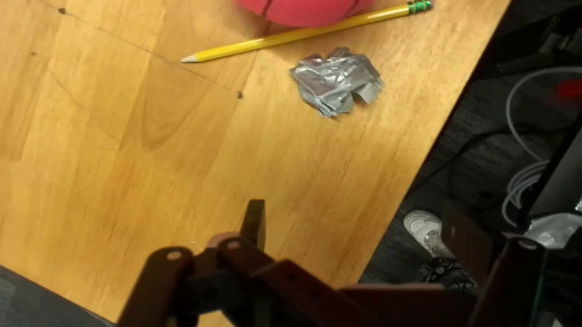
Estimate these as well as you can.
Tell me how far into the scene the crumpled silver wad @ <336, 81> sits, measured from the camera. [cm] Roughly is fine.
approx. 22 cm
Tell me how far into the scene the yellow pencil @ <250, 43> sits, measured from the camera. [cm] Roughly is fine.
approx. 25 cm
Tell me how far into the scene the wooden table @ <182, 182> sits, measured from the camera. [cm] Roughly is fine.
approx. 27 cm
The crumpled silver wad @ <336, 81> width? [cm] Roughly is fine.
approx. 5 cm
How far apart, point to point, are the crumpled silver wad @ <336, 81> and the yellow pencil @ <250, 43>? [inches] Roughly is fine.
approx. 3 in
